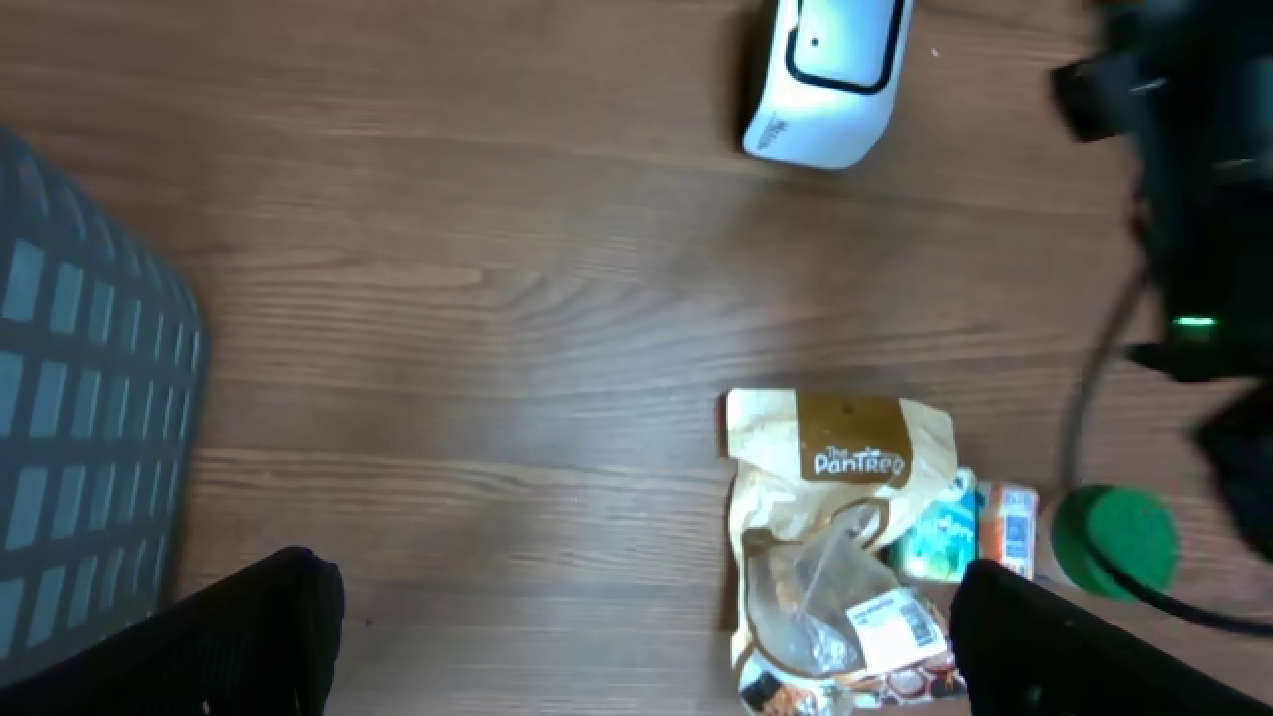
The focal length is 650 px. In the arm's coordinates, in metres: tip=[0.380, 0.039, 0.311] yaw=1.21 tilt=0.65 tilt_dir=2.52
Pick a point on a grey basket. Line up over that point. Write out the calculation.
Grey basket: pixel (80, 458)
Where the gripper would land: (536, 498)
Offset right in the picture ~ -0.181 m
Offset up in the picture ~ 0.020 m
Picture right, in the arm's axes = (cos(yaw), sin(yaw)) = (cos(1.21), sin(1.21)) = (0.353, 0.936)
Picture up, in the arm's axes = (-sin(yaw), cos(yaw)) = (-0.936, 0.353)
Move = offset right * picture right + offset up * picture up = -0.181 * (0.353, 0.936) + 0.020 * (-0.936, 0.353) = (-0.083, -0.162) m
New position = tip + move = (0.380, 0.039) + (-0.083, -0.162) = (0.297, -0.123) m
Length of the move = sqrt((-0.083)**2 + (-0.162)**2) = 0.182 m
Lined up before the move (within 0.02 m)? 0.182 >= 0.02, so no
